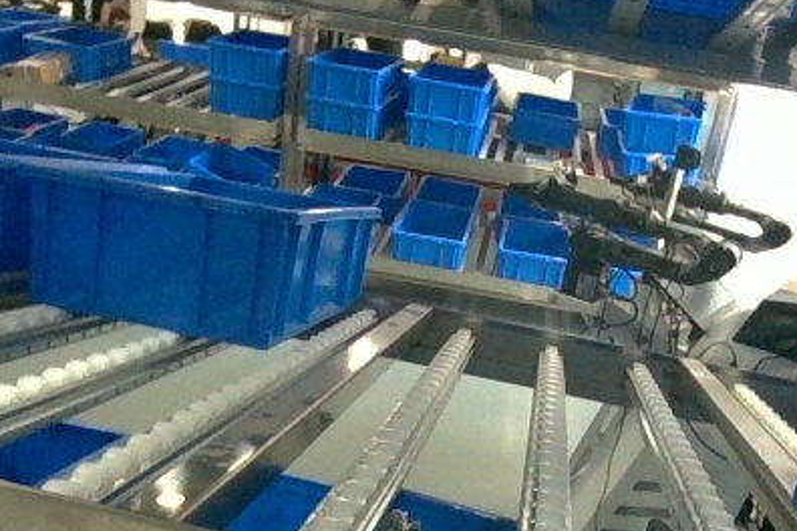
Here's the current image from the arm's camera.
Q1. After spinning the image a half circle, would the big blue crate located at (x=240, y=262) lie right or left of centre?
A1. right

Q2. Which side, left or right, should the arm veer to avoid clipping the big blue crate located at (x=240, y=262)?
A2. right

